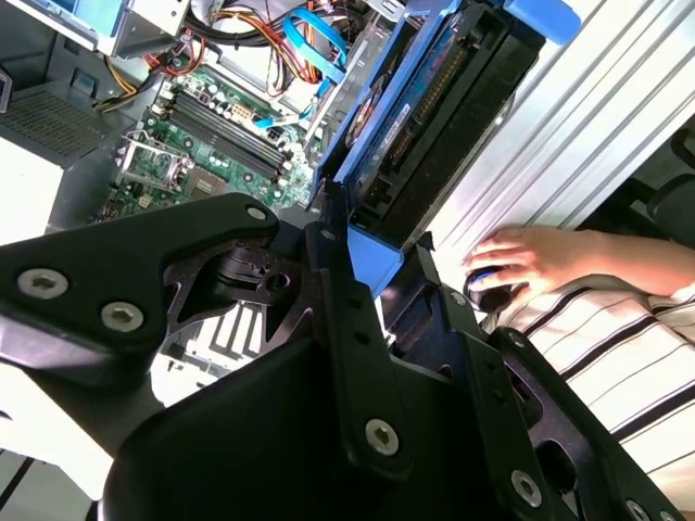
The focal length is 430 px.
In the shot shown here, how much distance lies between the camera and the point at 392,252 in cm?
14.1

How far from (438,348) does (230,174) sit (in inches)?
17.10

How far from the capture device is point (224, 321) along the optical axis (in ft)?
1.771

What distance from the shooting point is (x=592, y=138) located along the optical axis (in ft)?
1.623

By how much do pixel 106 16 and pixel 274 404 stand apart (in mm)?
314

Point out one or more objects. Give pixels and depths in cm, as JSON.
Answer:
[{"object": "disk", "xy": [434, 121], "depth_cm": 12.9}]

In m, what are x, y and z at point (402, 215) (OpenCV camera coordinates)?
(0.018, -0.014, 0.140)

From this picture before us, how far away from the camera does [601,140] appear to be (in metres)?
0.496

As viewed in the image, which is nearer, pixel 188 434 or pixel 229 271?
pixel 188 434

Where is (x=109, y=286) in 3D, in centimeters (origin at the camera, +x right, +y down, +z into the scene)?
(-3.8, 0.5, 6.9)

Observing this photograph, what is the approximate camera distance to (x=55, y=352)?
6.0 centimetres

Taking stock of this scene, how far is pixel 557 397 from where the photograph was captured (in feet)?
0.333

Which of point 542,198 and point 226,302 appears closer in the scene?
point 226,302

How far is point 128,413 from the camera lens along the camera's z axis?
0.063 meters

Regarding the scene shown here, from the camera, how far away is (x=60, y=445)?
0.061 m

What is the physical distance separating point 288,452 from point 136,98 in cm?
49.5

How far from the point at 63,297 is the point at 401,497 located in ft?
0.193

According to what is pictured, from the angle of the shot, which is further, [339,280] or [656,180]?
[656,180]
